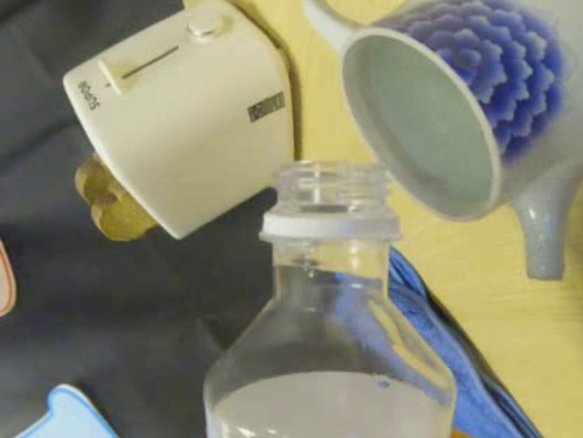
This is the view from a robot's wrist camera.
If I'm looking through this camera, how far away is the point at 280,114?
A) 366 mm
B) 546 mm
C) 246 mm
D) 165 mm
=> A
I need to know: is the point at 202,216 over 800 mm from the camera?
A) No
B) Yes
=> A
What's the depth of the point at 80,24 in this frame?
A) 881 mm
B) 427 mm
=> B
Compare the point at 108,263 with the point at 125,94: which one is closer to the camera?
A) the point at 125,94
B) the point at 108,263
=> A
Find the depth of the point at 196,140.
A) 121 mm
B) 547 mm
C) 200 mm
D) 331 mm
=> D
